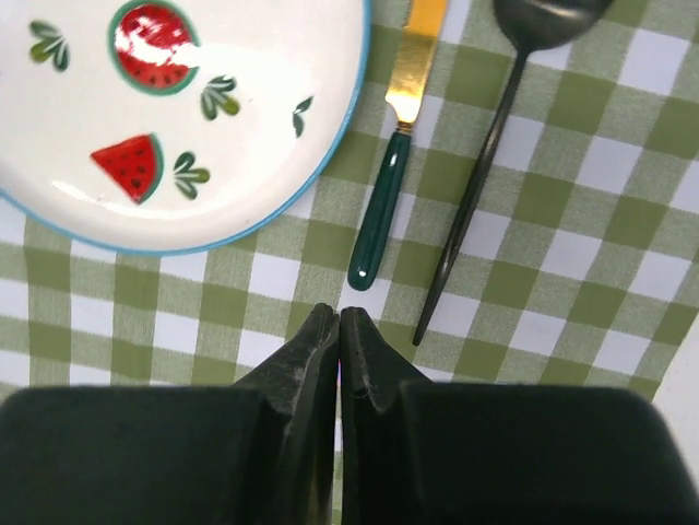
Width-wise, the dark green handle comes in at 13 mm.
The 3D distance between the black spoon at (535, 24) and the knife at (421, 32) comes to 48 mm.
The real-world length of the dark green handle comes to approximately 81 mm.
